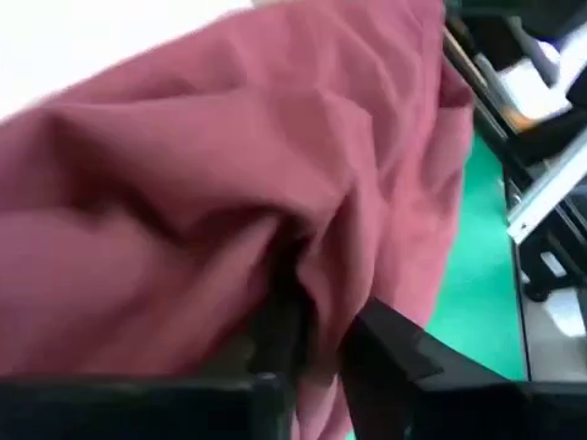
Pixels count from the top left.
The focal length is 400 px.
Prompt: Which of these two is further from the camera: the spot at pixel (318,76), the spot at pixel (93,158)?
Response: spot at pixel (318,76)

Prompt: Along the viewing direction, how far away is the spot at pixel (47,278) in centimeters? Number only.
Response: 8.5

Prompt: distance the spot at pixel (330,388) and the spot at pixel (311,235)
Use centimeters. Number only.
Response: 3.4

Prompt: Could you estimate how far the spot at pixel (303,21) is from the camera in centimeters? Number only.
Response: 12.8

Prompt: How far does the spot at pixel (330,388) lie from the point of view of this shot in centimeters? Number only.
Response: 8.8

